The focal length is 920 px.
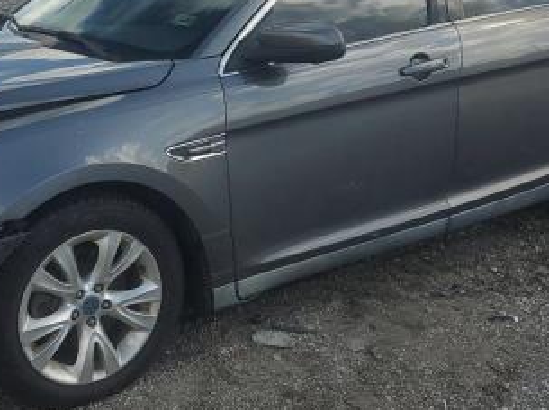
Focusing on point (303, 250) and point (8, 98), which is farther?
point (303, 250)

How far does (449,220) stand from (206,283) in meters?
1.25

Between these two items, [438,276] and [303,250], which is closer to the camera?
[303,250]

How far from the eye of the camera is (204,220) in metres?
3.24

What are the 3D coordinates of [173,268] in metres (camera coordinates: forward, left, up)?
(3.23, 0.35, -0.22)

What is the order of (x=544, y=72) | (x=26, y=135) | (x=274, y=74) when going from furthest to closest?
(x=544, y=72) → (x=274, y=74) → (x=26, y=135)

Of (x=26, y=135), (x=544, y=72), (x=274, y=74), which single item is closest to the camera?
(x=26, y=135)

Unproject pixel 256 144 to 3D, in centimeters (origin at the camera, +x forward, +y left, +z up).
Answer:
(333, 7, 22)

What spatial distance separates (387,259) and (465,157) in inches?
28.7

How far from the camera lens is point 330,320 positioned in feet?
12.7

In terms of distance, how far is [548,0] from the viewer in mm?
4339

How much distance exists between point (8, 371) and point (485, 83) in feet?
7.60

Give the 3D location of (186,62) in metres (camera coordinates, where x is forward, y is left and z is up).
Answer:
(3.25, 0.31, 0.51)

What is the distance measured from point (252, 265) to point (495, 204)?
1.37 meters

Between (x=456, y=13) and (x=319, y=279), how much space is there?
133 cm

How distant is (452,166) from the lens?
399 cm

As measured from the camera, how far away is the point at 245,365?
11.5 ft

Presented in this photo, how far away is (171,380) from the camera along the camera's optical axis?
11.1 ft

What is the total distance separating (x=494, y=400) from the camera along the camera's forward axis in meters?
3.33

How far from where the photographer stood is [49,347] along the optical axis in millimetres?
3010

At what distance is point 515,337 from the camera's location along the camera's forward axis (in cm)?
380

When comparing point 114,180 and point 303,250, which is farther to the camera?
point 303,250

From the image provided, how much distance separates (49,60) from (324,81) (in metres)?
1.04
